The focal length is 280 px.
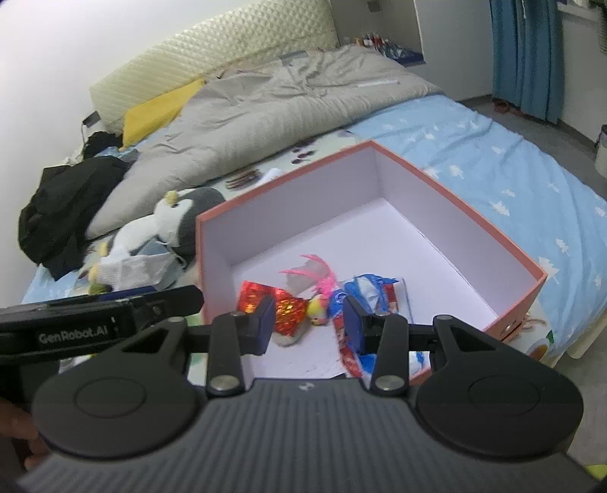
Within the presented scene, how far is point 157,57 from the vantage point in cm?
143.6

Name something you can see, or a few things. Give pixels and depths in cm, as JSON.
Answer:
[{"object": "yellow pillow", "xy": [159, 110], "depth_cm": 150.4}]

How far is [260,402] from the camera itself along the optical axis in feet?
0.16

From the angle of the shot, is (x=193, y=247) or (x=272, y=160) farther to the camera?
(x=272, y=160)

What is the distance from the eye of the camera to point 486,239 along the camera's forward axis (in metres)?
0.26

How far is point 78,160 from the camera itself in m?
1.46

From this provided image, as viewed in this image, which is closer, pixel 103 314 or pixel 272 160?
pixel 103 314

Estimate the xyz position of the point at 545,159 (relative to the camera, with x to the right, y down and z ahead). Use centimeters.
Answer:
(53.4, -16.8, 45.2)

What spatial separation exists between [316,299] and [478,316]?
0.21 meters

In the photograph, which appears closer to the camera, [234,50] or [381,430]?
[381,430]

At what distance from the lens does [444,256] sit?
36.6 cm

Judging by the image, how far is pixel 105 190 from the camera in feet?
2.57

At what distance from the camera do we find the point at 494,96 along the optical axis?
1.73 metres

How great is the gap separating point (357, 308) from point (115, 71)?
2.23 m

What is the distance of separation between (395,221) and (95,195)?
36.15 inches

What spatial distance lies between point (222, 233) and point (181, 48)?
1.77m

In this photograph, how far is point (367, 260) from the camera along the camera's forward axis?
41.1 cm

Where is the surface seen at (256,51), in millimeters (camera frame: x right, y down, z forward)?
(-354, -1229, 1583)
